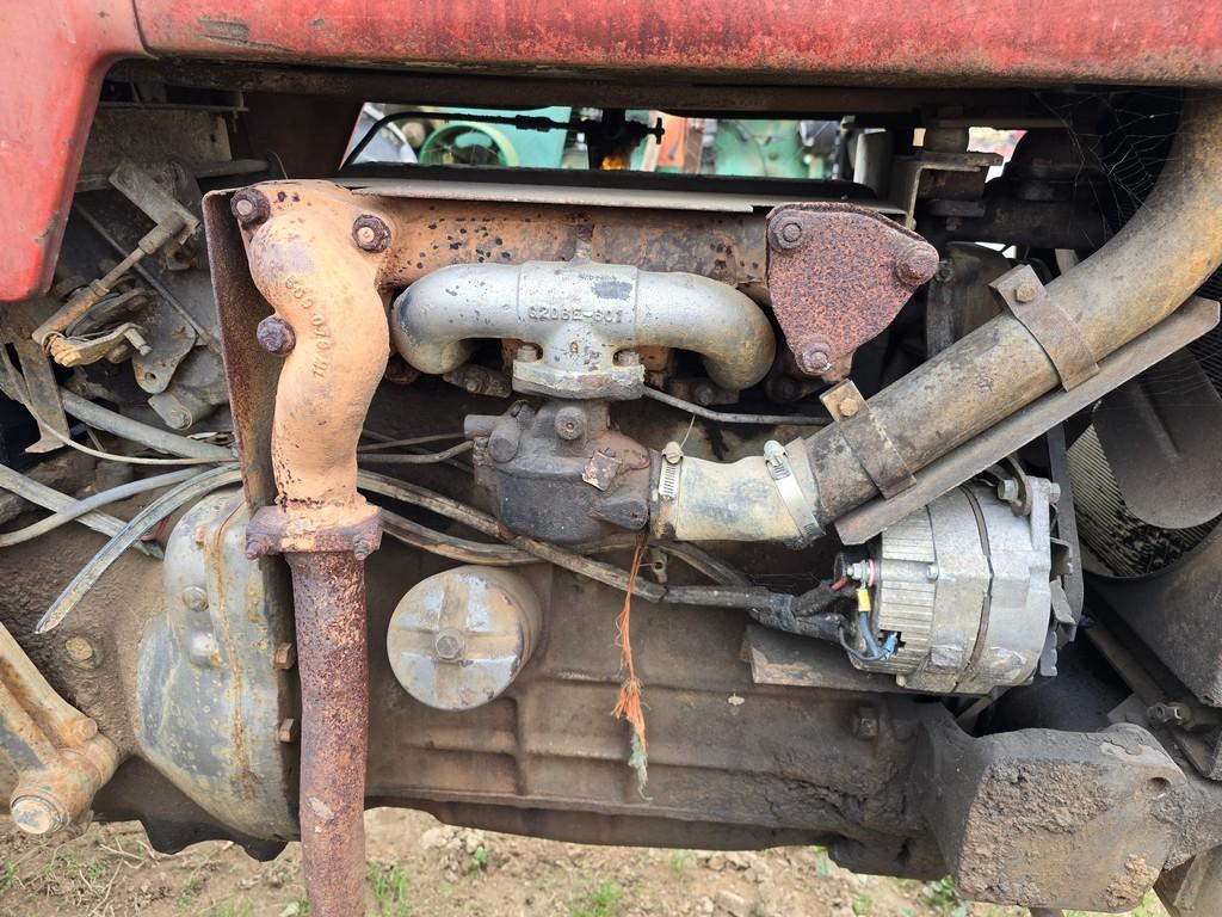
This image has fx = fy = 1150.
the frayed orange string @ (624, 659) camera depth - 34.7 inches
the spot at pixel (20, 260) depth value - 26.3 inches
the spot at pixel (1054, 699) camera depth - 34.0 inches
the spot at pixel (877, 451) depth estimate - 27.9 inches
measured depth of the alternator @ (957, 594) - 28.2 inches
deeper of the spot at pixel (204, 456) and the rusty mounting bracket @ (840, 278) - the spot at pixel (204, 456)
